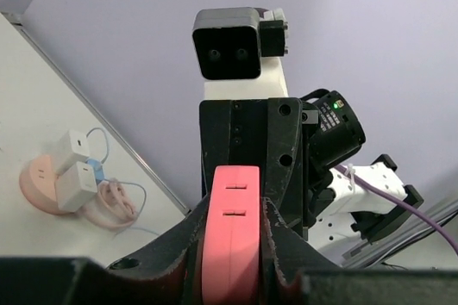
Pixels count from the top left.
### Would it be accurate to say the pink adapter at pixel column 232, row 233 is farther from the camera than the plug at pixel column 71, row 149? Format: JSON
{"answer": "no"}

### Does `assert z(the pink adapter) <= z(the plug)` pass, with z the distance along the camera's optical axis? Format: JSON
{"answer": "yes"}

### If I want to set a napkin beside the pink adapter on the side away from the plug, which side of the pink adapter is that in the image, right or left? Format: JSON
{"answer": "right"}

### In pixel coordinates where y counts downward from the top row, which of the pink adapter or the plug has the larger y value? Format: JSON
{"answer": "the pink adapter"}

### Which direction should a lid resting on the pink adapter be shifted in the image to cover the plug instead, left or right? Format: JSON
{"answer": "left"}

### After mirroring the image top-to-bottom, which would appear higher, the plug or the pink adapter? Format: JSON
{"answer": "the pink adapter"}

